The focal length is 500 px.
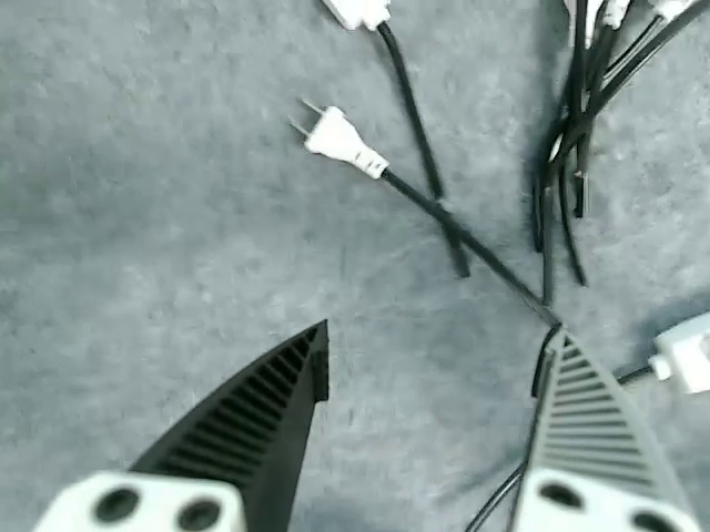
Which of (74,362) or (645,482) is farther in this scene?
(74,362)

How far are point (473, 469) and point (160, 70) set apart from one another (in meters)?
0.265

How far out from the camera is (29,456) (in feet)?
0.941

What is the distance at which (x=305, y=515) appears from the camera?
278 millimetres

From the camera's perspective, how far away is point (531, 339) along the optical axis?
10.22 inches

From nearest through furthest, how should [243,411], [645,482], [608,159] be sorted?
[645,482] → [243,411] → [608,159]

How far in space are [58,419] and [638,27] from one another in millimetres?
365

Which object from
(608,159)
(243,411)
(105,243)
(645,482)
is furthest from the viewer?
(105,243)

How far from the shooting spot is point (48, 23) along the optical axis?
259 mm

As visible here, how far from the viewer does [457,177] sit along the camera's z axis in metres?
0.253

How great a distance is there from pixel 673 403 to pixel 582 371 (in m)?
0.200

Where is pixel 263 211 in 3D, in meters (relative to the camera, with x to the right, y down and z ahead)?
(-0.047, -0.029, 0.262)

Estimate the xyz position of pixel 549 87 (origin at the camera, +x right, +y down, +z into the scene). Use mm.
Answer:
(95, -87, 245)

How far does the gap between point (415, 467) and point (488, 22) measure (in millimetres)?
230

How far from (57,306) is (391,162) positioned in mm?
197

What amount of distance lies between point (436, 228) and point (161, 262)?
0.481 feet

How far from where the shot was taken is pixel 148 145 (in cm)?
26.2

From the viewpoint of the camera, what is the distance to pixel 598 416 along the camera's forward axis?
0.298ft

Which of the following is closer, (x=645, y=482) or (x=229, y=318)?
(x=645, y=482)

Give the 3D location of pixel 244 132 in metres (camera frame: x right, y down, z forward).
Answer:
(-0.056, -0.069, 0.258)

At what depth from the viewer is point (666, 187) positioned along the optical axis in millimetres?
246

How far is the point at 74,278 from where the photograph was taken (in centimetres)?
27.3

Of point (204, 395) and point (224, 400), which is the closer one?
point (224, 400)
